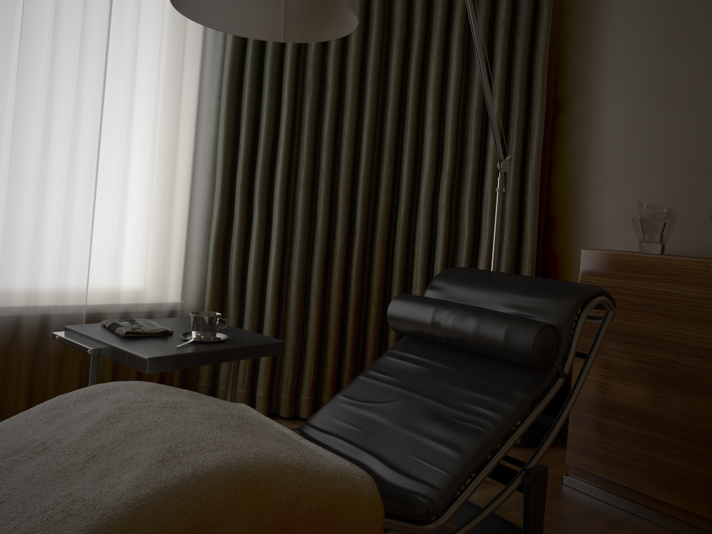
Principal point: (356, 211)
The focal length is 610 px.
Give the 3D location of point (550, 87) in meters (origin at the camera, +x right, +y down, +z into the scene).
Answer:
(0.94, -0.60, 2.97)

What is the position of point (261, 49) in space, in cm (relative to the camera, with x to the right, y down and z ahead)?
(-45, -76, 290)

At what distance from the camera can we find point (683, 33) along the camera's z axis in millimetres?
2522

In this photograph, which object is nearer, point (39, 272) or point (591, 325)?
point (591, 325)

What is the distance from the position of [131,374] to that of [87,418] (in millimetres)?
1601

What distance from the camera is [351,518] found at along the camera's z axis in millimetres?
1154

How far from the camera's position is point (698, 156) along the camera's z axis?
8.02 feet

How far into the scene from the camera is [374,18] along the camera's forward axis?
2.84 m

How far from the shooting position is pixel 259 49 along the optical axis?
2.88 metres

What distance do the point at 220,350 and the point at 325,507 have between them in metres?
0.80

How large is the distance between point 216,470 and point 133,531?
6.0 inches

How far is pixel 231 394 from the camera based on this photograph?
7.24ft

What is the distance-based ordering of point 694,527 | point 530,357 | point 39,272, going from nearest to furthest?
point 530,357 → point 694,527 → point 39,272

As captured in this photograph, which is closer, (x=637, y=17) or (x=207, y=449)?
(x=207, y=449)

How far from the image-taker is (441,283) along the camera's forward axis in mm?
2079

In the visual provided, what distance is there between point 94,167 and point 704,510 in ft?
8.41

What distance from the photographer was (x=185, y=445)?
1.09m

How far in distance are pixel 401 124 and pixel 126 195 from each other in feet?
4.23

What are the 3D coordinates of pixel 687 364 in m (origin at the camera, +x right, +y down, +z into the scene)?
(1.08, 0.50, 2.01)

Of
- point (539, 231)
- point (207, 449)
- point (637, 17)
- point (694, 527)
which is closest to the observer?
point (207, 449)

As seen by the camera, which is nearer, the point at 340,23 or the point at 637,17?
the point at 340,23

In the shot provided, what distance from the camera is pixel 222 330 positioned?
6.94ft

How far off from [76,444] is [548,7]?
2.54m
